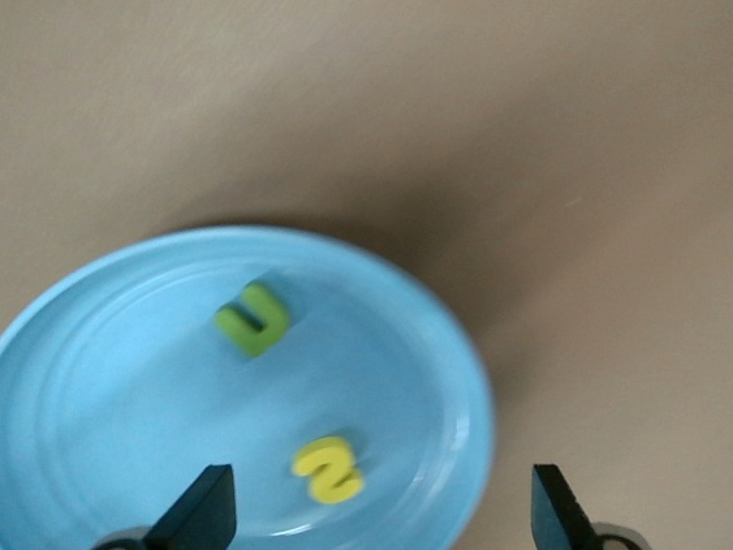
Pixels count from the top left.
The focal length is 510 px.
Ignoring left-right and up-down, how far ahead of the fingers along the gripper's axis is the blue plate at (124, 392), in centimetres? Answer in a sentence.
For the fingertips to be even with the blue plate at (124, 392), the arm must advance 3.5 cm.
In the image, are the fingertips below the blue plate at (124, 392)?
Yes.
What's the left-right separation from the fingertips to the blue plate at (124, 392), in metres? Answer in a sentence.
The left/right displacement of the blue plate at (124, 392) relative to the tool tip is 0.106 m left.
